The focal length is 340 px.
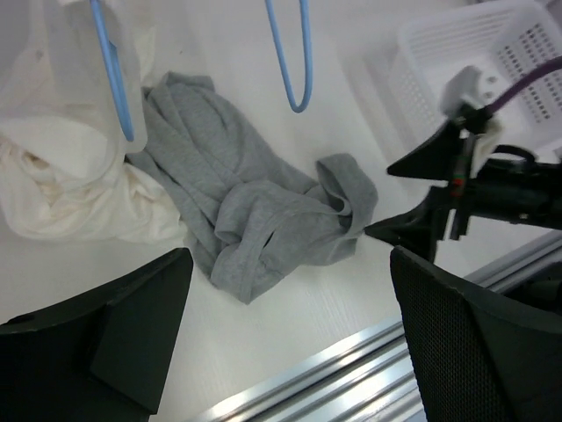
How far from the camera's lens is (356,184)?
19.68 inches

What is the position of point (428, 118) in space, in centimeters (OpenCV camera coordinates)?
(21.2, -13.8, 50.3)

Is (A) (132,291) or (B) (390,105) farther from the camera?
(B) (390,105)

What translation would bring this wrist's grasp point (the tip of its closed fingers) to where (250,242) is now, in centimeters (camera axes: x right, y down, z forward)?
(-4.3, 1.8, 26.8)

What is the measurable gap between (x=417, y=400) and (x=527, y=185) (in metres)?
0.339

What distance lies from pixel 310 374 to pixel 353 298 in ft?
0.381

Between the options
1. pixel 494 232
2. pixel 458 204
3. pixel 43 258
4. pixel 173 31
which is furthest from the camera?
pixel 494 232

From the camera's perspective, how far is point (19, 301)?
375mm

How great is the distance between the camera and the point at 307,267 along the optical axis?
1.565ft

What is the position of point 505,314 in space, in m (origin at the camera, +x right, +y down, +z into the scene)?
(0.049, 0.023, 0.076)

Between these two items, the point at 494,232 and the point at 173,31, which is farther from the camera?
the point at 494,232

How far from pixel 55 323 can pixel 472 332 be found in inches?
3.67

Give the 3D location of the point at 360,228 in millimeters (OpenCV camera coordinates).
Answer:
(102, 23, 468)

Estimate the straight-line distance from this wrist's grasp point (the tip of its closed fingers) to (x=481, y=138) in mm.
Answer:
210

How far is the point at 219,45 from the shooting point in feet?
1.727

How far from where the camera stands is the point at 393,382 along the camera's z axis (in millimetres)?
468

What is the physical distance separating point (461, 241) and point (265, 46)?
1.478ft

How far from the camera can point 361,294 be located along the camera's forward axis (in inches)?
19.25

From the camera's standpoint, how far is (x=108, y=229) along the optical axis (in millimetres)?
395

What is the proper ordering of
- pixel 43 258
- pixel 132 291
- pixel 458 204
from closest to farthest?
pixel 132 291 < pixel 458 204 < pixel 43 258

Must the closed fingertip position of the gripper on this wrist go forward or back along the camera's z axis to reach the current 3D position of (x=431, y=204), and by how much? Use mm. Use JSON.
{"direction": "forward", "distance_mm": 132}

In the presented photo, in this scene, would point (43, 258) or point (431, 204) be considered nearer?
point (431, 204)

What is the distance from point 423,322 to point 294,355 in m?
0.364

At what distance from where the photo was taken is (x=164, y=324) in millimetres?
119

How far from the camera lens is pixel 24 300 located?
14.83 inches

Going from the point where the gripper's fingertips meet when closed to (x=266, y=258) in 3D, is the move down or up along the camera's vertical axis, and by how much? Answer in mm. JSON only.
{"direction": "down", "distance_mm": 39}

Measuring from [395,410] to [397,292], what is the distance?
1.341 ft
